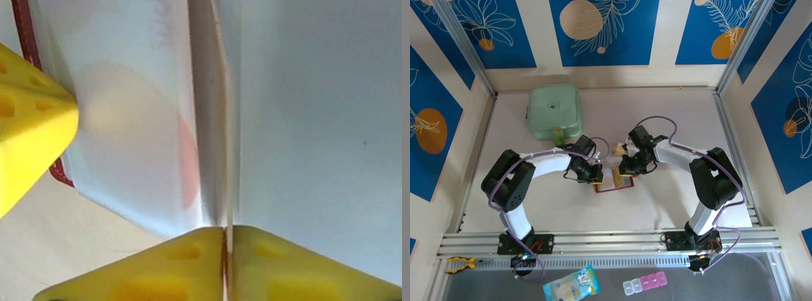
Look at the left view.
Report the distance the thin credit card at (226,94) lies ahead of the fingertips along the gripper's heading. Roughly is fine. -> 4 cm
